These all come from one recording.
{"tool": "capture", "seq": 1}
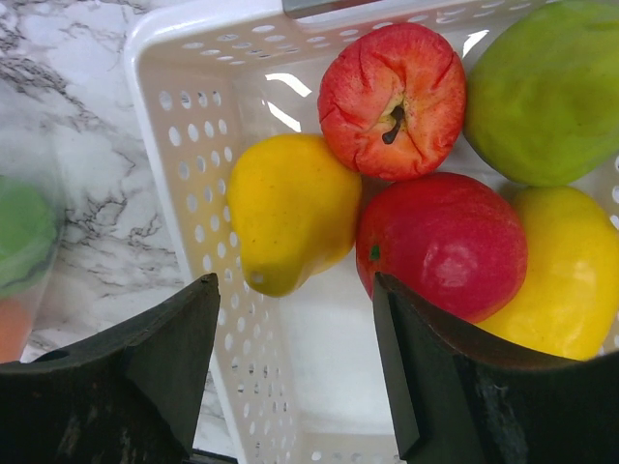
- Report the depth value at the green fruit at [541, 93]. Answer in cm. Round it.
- 13 cm
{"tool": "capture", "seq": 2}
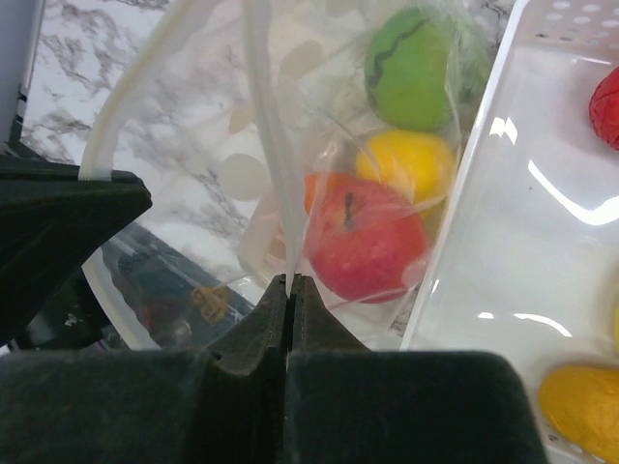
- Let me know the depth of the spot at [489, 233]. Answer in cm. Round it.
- 30 cm
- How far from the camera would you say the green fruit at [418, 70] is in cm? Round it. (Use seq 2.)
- 29 cm
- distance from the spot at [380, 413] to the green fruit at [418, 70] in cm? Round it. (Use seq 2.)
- 30 cm
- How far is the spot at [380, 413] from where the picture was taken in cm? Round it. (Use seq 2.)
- 3 cm
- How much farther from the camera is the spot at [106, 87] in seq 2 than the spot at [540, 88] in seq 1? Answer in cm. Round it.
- 29 cm
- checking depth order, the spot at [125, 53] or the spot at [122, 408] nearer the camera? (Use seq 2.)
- The spot at [122, 408]
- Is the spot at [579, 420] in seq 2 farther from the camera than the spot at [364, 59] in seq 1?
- Yep
